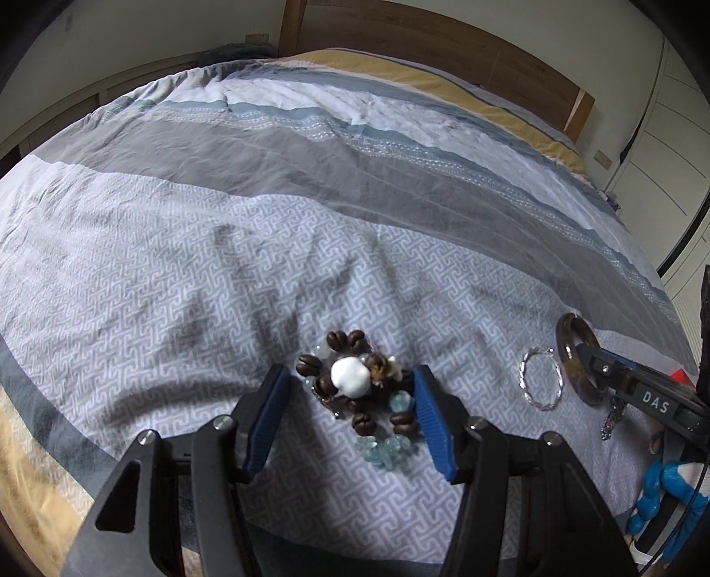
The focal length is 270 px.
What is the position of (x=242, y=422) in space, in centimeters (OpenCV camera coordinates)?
(-3.3, 3.8, 7.3)

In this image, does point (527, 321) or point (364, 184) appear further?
point (364, 184)

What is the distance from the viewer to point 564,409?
118mm

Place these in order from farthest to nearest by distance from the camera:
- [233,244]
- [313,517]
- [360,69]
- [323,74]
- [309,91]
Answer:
[360,69], [323,74], [309,91], [233,244], [313,517]

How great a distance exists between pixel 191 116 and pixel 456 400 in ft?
1.480

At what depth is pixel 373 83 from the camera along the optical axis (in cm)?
68.7

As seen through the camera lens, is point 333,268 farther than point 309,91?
No

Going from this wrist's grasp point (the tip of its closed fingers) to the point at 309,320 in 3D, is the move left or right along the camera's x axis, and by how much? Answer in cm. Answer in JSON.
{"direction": "left", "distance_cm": 1.8}

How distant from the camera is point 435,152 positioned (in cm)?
31.6

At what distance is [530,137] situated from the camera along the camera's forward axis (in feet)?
2.717

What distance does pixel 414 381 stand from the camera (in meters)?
0.108

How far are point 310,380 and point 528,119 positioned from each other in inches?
56.93

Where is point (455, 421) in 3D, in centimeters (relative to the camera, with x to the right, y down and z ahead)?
(3.3, 3.9, 7.5)

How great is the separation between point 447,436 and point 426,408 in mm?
22

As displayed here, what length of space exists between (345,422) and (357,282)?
0.067 m

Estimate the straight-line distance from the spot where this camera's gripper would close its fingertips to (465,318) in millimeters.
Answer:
68

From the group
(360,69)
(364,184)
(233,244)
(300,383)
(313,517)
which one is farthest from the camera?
(360,69)

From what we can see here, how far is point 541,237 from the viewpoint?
23.8cm

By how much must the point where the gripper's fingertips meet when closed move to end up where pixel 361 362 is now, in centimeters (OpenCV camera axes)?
(0.4, -1.0, -2.6)

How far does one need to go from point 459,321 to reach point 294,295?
0.282 feet

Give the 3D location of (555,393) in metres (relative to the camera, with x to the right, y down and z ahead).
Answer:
(0.123, 0.057, 0.123)

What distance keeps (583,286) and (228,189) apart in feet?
1.098

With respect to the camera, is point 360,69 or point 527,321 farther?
point 360,69

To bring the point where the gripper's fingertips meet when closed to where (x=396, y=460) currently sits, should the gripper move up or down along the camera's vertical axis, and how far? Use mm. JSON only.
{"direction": "down", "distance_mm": 28}

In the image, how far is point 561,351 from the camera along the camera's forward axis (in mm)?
141

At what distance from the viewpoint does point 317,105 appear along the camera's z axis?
1.159 ft

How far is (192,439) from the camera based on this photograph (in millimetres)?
67
